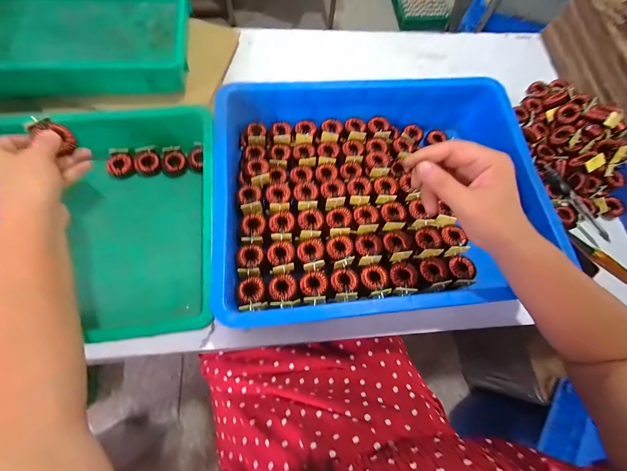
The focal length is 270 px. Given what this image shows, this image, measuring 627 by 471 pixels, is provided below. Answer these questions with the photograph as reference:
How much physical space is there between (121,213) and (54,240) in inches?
5.89

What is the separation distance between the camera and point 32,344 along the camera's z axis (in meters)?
0.193

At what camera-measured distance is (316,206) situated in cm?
36.5

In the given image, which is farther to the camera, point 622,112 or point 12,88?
point 622,112

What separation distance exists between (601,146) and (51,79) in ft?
2.724

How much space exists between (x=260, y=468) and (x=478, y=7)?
1.516 metres

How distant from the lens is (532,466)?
0.760 ft

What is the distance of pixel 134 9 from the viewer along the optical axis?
48.5 cm

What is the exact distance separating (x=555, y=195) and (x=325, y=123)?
0.399 metres

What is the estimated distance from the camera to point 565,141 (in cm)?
44.2

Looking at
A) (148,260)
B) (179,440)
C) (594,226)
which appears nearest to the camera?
(148,260)

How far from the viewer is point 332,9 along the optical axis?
1.335m

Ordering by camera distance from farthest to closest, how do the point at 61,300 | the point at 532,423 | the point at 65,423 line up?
the point at 532,423 > the point at 61,300 > the point at 65,423

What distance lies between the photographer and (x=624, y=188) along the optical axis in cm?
42.5

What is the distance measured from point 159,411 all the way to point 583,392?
3.555 feet

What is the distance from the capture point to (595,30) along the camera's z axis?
0.468m

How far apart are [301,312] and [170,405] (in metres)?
0.903

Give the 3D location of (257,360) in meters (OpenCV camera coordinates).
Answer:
(-0.096, 0.214, 0.457)

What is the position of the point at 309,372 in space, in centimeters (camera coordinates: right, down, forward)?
(-0.7, 22.9, 44.6)

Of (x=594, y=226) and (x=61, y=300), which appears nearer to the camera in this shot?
(x=61, y=300)

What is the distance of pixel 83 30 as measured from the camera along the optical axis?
47.1 cm

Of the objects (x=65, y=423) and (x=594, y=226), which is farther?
(x=594, y=226)

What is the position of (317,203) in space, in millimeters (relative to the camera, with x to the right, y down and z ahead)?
(6, -45, 368)
